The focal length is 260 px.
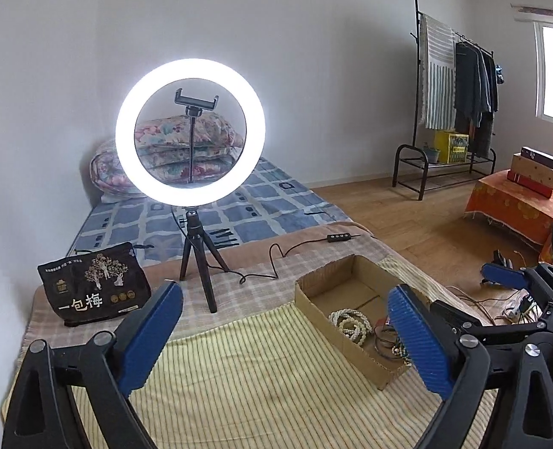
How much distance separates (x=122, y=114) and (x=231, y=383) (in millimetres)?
450

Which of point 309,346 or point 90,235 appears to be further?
point 90,235

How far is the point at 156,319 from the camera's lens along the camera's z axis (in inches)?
3.58

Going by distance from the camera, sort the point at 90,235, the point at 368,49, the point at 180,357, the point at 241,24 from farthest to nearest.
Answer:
the point at 368,49 → the point at 241,24 → the point at 90,235 → the point at 180,357

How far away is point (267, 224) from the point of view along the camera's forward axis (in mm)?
856

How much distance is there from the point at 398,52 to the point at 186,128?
6.221ft

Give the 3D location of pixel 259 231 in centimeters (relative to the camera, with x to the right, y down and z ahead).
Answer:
(-5.2, 2.0, 81.8)

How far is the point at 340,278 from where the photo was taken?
1.805 feet

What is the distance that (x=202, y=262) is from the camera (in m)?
0.501

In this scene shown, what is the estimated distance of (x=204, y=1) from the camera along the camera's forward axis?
1.139 metres

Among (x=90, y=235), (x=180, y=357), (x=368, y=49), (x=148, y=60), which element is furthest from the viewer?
(x=368, y=49)

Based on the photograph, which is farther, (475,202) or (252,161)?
(475,202)

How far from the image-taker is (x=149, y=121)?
1.153 metres

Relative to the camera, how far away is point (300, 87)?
64.01 inches

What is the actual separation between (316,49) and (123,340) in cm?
194.9

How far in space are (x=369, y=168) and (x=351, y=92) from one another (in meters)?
0.689

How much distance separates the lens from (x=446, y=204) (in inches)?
66.79

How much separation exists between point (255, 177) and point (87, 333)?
1.060 metres

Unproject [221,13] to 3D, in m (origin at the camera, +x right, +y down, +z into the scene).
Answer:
(-0.352, -1.305, 1.218)

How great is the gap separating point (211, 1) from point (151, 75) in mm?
1443

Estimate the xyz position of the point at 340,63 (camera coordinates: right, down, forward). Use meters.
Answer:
(0.463, -1.177, 1.629)

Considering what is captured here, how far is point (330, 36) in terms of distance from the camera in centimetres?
150.7

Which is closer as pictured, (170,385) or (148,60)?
(170,385)
